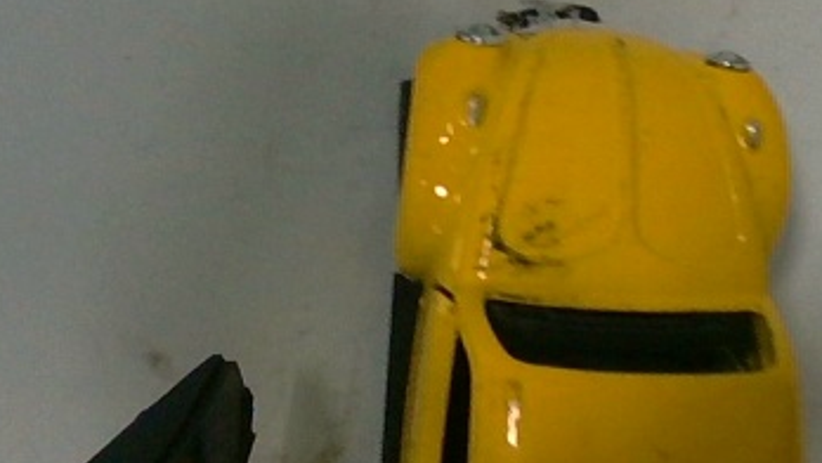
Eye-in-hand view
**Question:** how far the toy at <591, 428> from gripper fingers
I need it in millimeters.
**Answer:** The toy at <591, 428> is 9 millimeters away.

